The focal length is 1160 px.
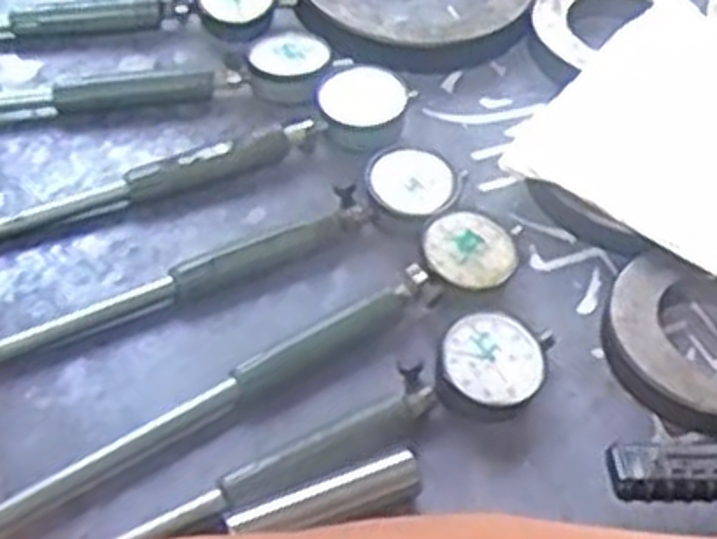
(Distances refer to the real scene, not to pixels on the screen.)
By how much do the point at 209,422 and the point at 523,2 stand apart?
1.391 feet

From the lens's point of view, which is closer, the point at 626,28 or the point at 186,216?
the point at 186,216

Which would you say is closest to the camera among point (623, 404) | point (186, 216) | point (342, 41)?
point (623, 404)

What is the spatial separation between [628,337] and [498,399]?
82mm

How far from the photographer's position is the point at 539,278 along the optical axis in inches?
26.47

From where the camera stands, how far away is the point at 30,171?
0.717 m

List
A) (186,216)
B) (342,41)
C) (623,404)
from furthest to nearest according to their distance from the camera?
(342,41)
(186,216)
(623,404)

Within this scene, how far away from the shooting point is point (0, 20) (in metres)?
0.793

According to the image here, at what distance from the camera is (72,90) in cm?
76.0

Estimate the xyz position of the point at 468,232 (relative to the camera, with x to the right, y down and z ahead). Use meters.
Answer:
(0.064, -0.021, 0.668)

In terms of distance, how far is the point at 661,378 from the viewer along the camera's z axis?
60.6cm

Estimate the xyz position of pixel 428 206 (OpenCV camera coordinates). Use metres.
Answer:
(0.041, -0.037, 0.675)

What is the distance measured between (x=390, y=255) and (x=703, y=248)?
0.177m

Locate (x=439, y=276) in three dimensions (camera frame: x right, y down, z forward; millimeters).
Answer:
(45, 4, 648)

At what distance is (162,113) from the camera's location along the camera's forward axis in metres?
0.754

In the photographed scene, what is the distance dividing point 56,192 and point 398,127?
0.215 meters

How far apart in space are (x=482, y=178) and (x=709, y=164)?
0.448ft

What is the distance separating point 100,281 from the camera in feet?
2.178

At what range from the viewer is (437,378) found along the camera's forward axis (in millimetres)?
606

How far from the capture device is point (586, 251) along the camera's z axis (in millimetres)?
686

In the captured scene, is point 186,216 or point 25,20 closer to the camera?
point 186,216

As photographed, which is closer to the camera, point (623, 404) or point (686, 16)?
point (623, 404)

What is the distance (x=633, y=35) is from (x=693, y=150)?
0.117 meters
